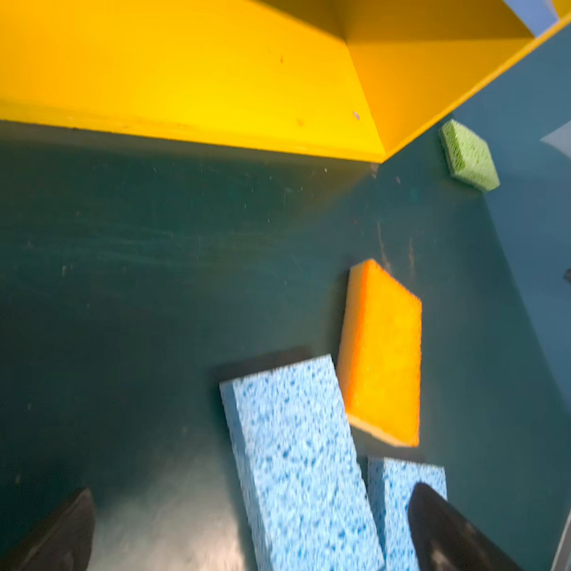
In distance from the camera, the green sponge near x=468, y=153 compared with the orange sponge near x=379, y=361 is farther.
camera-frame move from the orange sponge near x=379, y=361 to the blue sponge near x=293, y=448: 7 centimeters left, 4 centimeters down and 5 centimeters back
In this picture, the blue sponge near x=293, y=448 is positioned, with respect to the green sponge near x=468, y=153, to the left.
